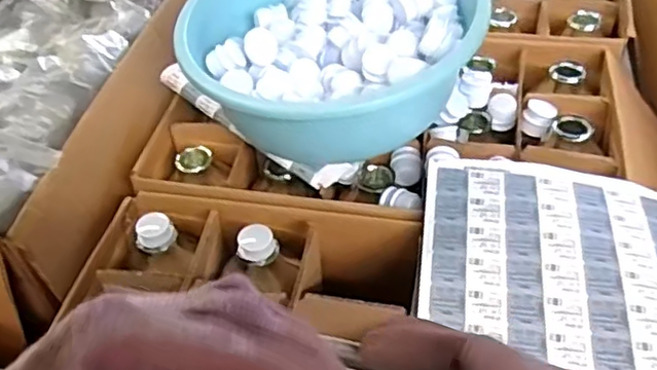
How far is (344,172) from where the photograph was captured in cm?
80.3

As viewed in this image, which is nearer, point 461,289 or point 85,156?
point 461,289

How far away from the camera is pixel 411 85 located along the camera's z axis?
2.190ft

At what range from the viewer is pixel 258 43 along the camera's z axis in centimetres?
81.0

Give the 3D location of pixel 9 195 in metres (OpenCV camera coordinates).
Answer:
(-0.353, 0.012, 0.718)

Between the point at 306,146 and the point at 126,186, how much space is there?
9.30 inches

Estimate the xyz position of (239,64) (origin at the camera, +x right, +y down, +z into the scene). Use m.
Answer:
(-0.110, -0.147, 0.802)

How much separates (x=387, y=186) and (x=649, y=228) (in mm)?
278

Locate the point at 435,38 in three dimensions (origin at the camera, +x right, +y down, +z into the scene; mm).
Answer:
(116, -160, 730)

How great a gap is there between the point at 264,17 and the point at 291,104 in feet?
0.71

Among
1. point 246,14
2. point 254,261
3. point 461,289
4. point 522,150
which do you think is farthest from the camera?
point 246,14

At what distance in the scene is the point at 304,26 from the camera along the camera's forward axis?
2.690 ft

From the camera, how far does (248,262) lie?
28.73 inches

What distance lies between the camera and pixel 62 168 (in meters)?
0.73

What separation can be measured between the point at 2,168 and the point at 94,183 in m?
0.10

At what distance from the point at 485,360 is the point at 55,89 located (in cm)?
73.9

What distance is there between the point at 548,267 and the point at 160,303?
0.52 m

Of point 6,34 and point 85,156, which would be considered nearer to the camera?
point 85,156

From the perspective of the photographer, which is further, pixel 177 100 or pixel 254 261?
pixel 177 100

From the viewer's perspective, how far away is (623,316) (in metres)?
0.63

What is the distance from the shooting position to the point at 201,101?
2.853ft

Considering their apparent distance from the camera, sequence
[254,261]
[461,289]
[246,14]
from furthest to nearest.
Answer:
[246,14] > [254,261] > [461,289]

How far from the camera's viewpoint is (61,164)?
72.9 cm
